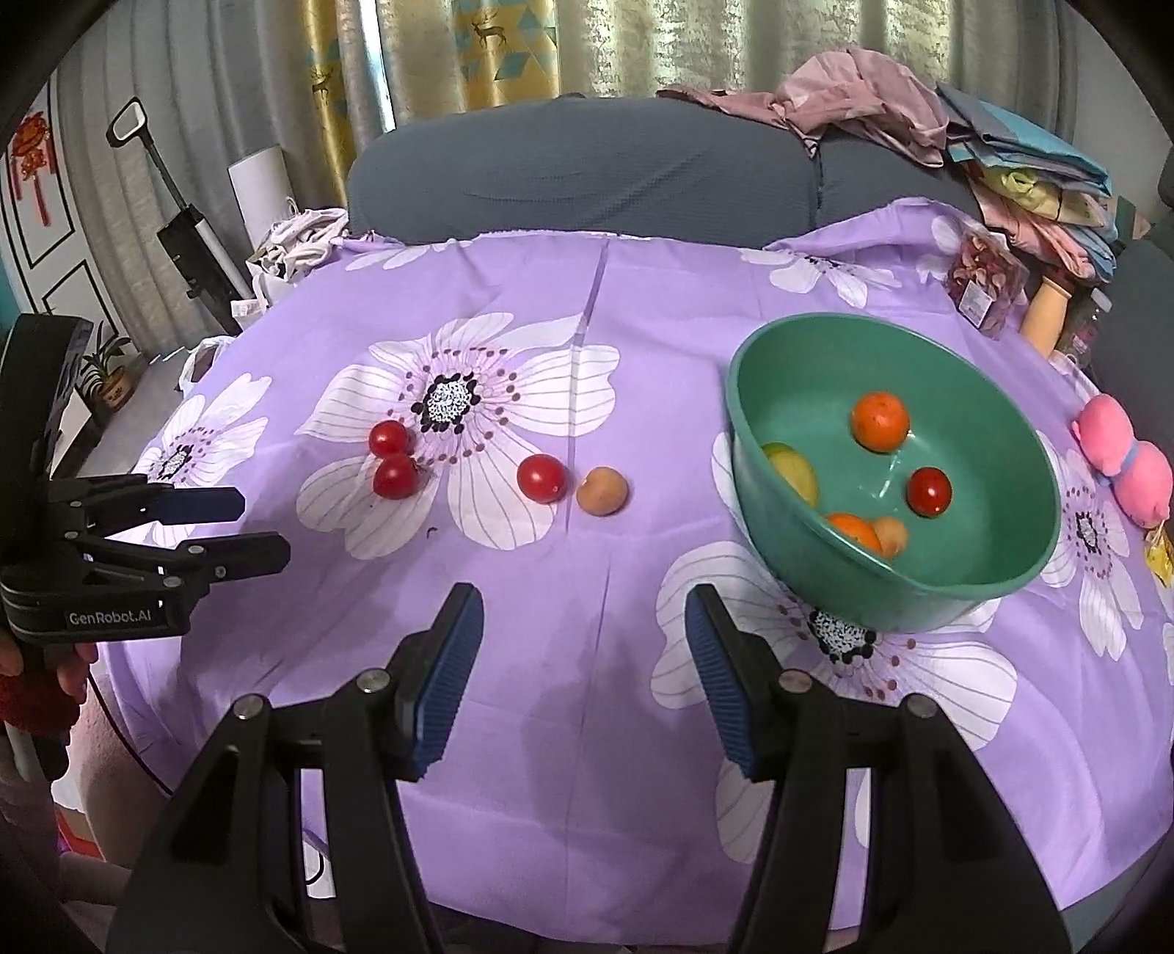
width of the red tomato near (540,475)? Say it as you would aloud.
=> twenty-eight millimetres
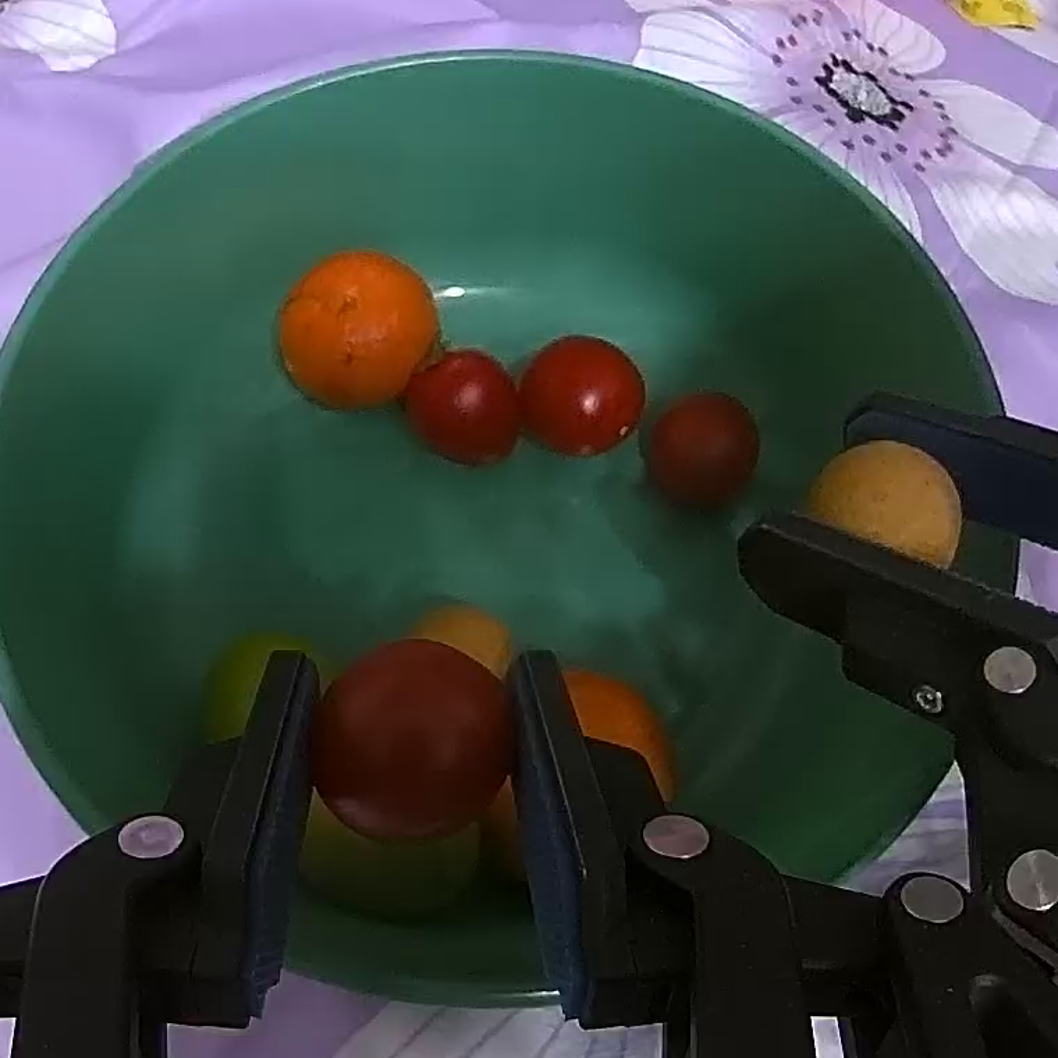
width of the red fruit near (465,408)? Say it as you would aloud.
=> twenty-eight millimetres
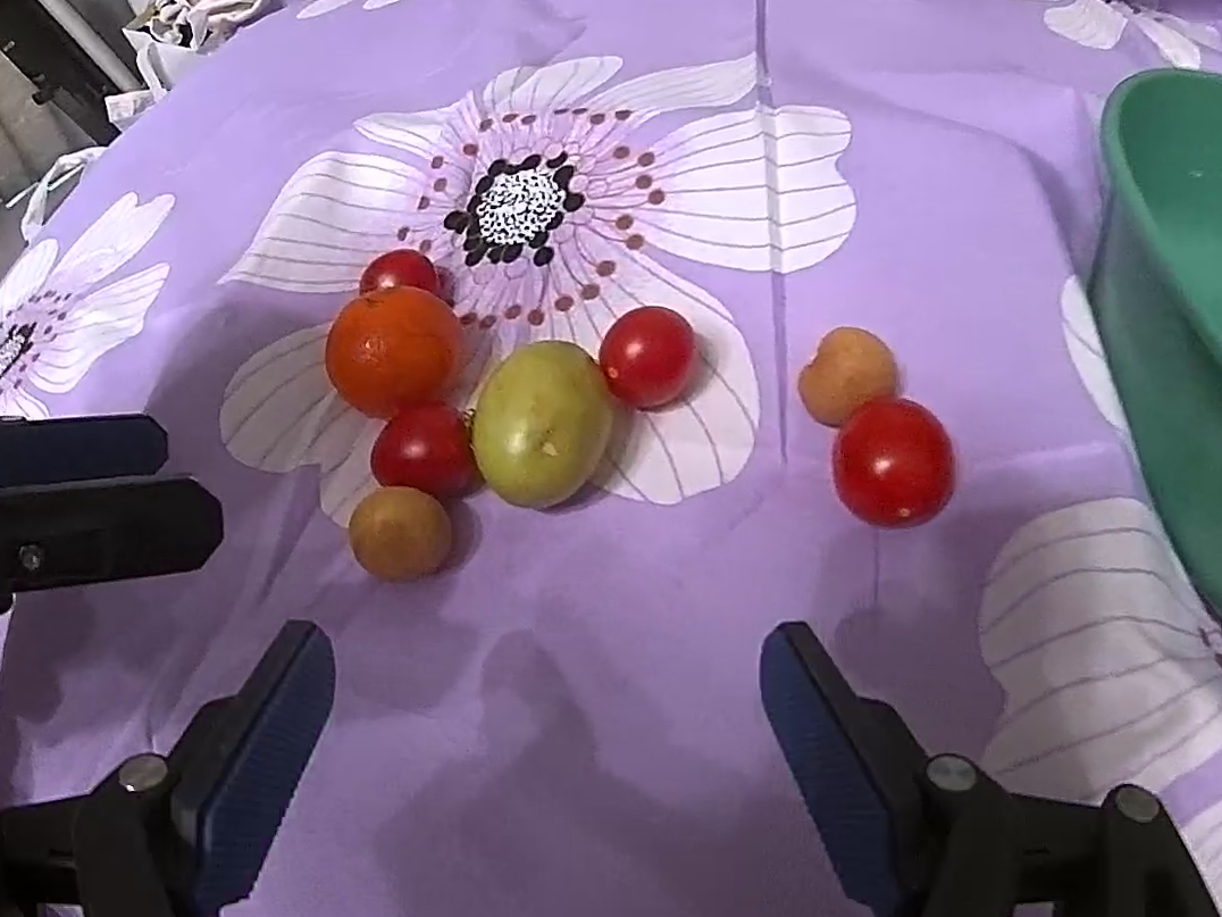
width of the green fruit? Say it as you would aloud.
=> thirty-four millimetres
